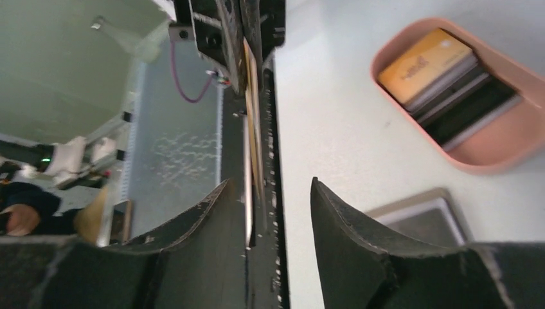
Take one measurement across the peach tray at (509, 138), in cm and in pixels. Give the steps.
True span: about 18.8 cm
Opposite edges: (406, 27), (529, 154)
Apparent span = sqrt((529 - 406)^2 + (154 - 27)^2) = 177 px
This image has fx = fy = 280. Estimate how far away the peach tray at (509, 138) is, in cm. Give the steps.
Distance from the camera = focal length * true span / apparent span = 280 * 18.8 / 177 = 29.7 cm
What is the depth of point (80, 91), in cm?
142.1
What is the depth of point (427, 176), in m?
0.312
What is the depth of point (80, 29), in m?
1.215
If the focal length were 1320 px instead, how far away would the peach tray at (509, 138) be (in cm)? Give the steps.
Distance from the camera = focal length * true span / apparent span = 1320 * 18.8 / 177 = 140.2 cm
